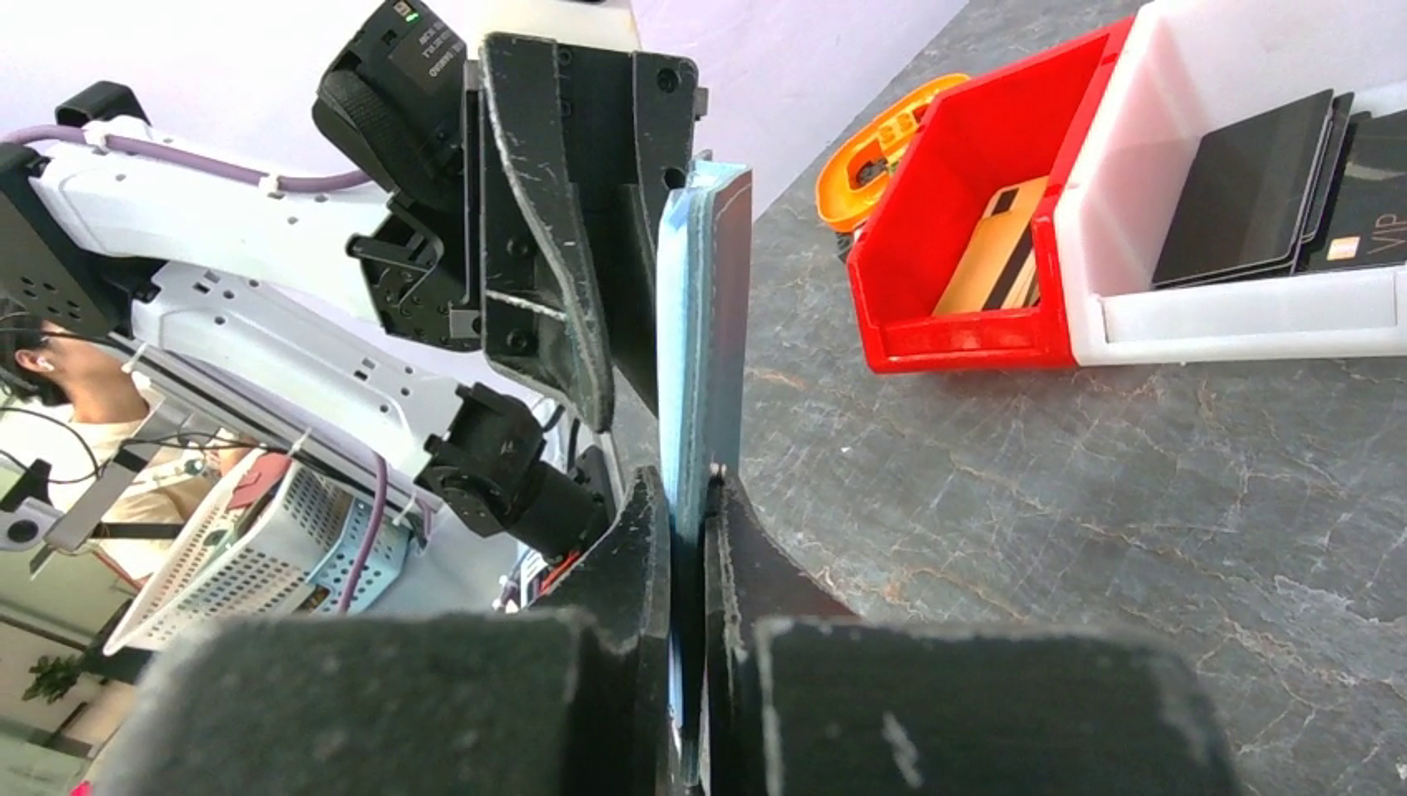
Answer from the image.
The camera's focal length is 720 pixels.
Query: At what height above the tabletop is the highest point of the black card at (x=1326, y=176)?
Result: 1.8 cm
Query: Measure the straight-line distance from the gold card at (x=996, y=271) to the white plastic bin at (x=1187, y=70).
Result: 12.8 cm
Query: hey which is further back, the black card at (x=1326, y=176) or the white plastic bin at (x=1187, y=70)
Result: the white plastic bin
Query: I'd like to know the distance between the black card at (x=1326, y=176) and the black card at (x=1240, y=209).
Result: 3.0 cm
